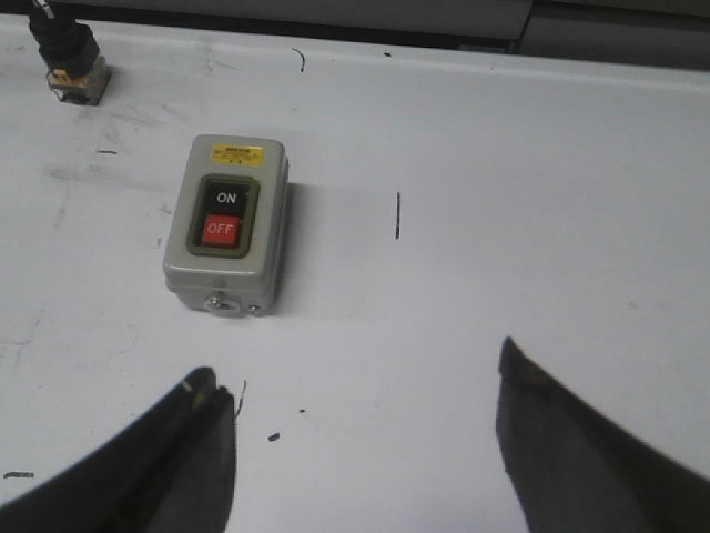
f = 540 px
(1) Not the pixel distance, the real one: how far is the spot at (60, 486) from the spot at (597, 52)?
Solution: 49.7 cm
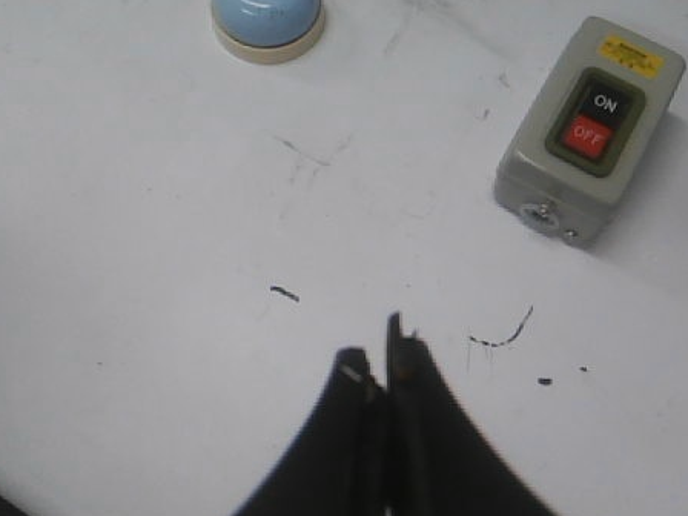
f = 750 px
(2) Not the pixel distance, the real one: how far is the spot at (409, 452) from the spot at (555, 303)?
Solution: 30.3 cm
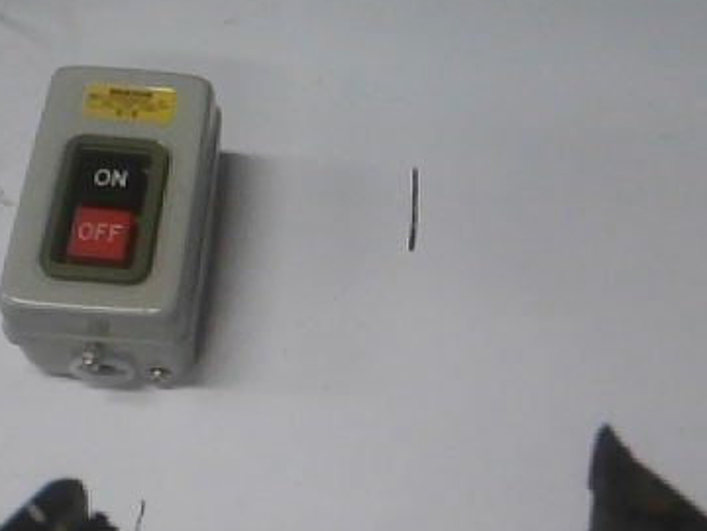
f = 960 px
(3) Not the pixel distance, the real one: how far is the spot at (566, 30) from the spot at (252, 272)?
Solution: 18.1 cm
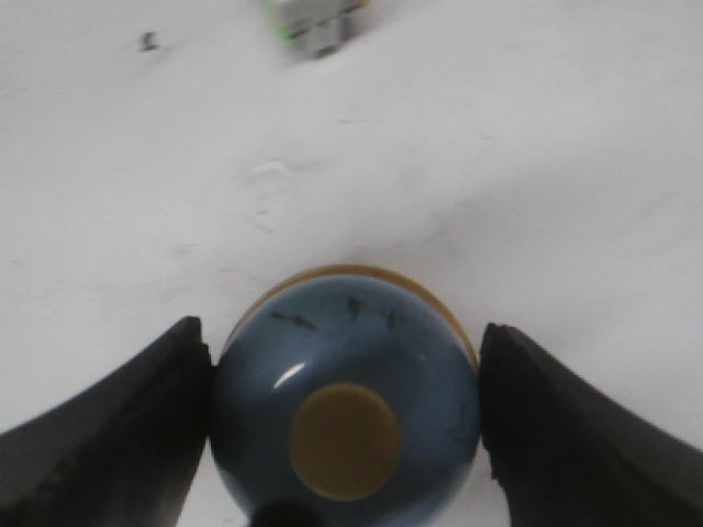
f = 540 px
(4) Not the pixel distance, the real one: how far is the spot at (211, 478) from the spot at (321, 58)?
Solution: 15.5 cm
